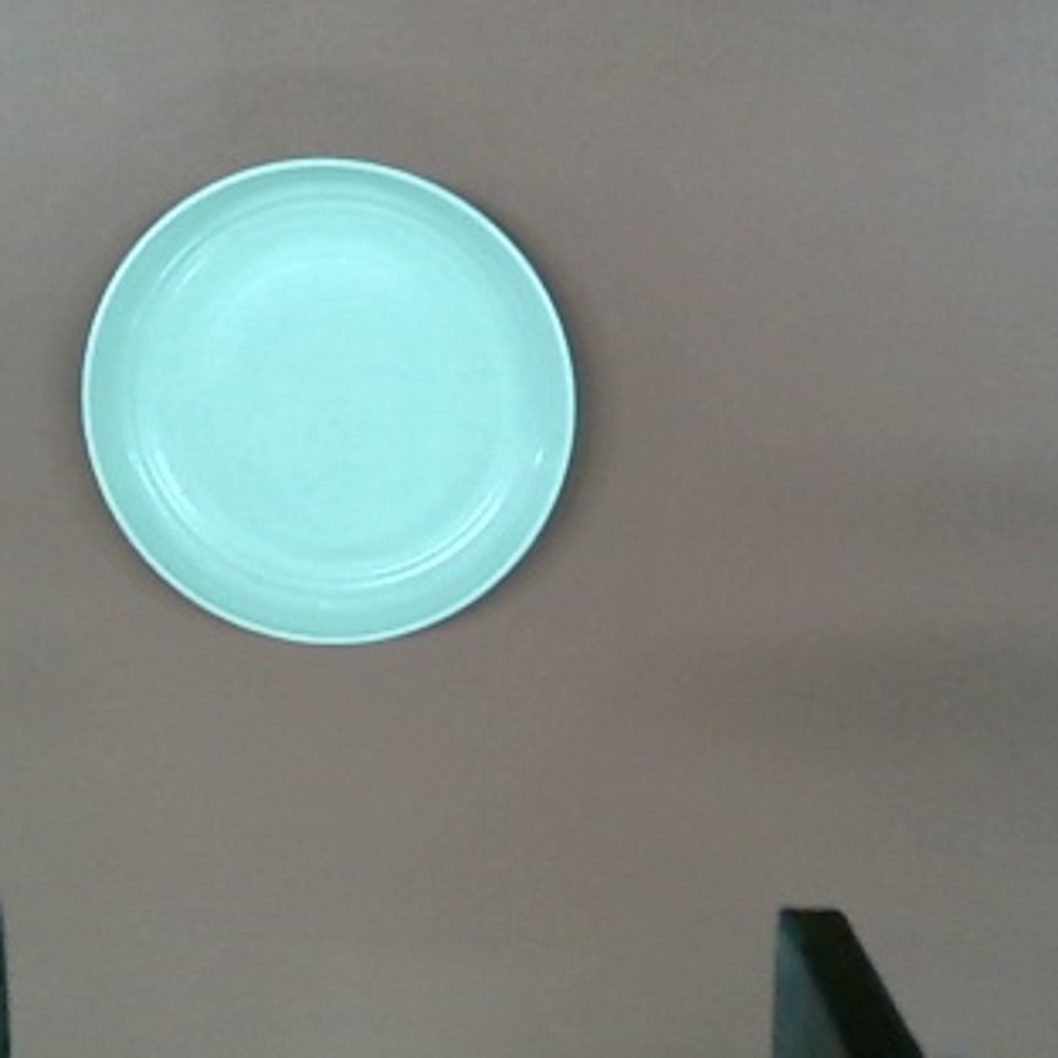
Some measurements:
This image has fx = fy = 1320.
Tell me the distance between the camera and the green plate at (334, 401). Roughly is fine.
The camera is 548 mm from the green plate at (334, 401).
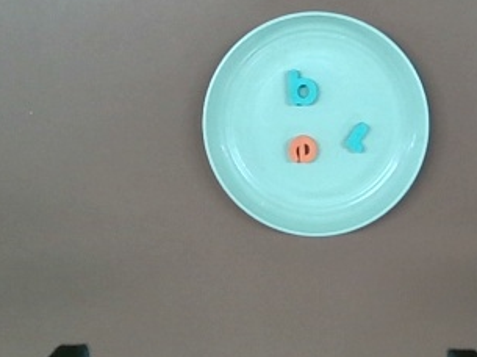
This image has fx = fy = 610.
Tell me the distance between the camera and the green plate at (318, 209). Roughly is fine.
The camera is 556 mm from the green plate at (318, 209).
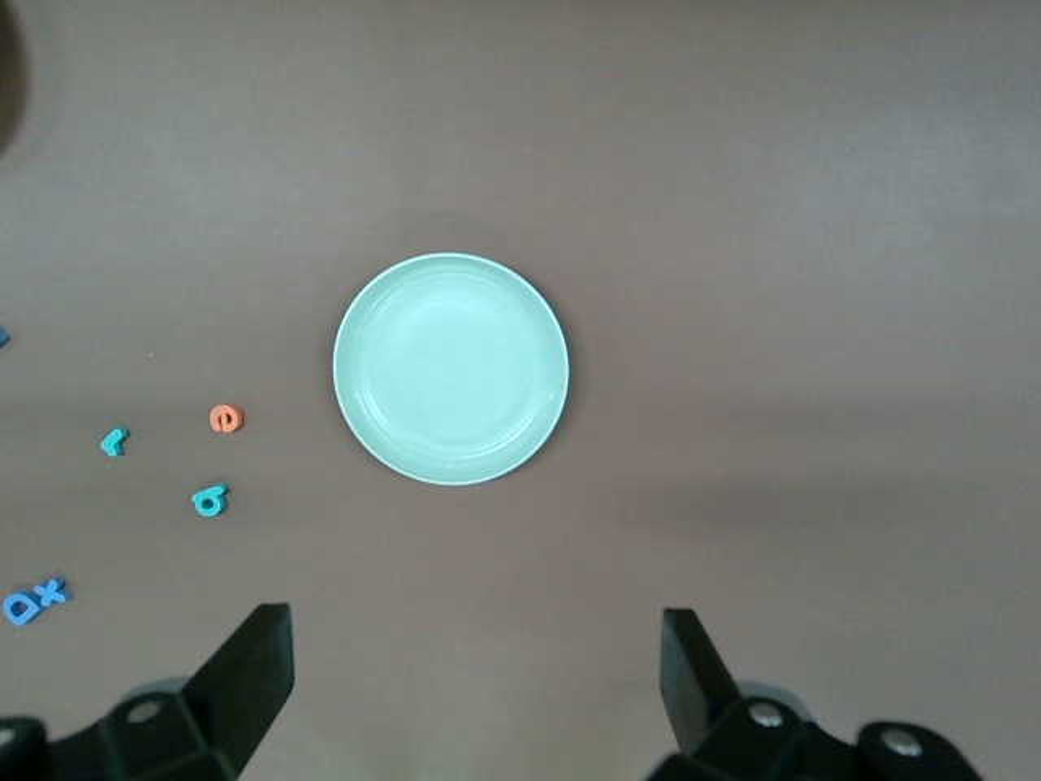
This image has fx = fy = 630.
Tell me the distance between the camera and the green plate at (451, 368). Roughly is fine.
The camera is 550 mm from the green plate at (451, 368).
